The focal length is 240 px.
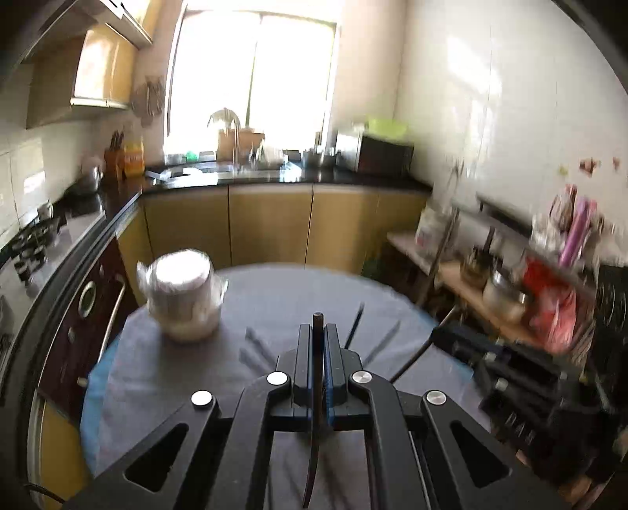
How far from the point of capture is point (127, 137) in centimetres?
101.5

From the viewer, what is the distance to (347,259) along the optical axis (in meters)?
1.524

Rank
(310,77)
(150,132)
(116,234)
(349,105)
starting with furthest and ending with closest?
(349,105) > (310,77) > (150,132) > (116,234)

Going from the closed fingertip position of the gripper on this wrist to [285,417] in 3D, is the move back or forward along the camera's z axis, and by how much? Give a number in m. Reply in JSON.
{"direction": "back", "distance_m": 0.068}

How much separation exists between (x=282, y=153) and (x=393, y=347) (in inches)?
48.79

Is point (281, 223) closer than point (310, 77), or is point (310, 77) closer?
point (281, 223)

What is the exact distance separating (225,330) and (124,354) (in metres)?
0.261

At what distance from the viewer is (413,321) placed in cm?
61.8

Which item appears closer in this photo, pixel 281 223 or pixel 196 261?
pixel 196 261

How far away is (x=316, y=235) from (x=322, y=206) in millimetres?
168

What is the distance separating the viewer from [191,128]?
4.182 feet

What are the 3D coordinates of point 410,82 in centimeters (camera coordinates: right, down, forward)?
(76.0, -146.9, 136.0)

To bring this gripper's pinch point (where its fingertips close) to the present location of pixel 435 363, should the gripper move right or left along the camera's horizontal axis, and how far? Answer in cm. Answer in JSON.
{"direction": "right", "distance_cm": 29.0}

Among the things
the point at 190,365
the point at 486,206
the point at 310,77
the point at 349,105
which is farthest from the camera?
the point at 349,105

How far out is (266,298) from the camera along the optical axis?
63.8 centimetres

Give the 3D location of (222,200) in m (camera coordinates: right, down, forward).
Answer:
(-0.430, -0.326, 1.047)

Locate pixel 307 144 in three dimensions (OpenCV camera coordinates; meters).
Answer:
(-0.050, -0.940, 1.643)

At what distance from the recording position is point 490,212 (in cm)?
76.5

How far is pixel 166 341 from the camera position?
458mm

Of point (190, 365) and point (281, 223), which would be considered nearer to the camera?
point (190, 365)

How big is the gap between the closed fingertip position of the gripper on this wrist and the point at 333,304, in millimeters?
524

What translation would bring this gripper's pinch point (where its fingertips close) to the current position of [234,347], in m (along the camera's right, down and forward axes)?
(-0.172, 0.135, 0.357)

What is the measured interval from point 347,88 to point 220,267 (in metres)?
1.549

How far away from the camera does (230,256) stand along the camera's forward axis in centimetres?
122.1

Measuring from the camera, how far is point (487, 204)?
0.765 meters

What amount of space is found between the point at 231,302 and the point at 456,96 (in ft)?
5.661

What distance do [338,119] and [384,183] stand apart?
667mm
